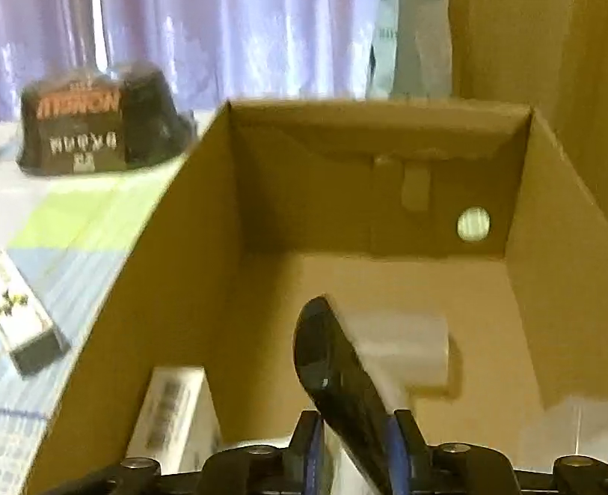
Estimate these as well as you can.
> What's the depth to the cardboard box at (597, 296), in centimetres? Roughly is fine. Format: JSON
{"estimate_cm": 24}
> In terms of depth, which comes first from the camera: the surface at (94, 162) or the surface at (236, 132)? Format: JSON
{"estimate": "surface at (236, 132)"}
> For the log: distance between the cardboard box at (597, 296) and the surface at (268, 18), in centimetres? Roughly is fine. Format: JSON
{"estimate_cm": 136}
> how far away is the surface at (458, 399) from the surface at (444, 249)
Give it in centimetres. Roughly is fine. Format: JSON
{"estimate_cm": 14}
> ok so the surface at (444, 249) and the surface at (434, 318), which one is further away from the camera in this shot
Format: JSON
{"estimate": "surface at (444, 249)"}
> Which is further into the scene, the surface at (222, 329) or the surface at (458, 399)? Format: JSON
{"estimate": "surface at (222, 329)"}
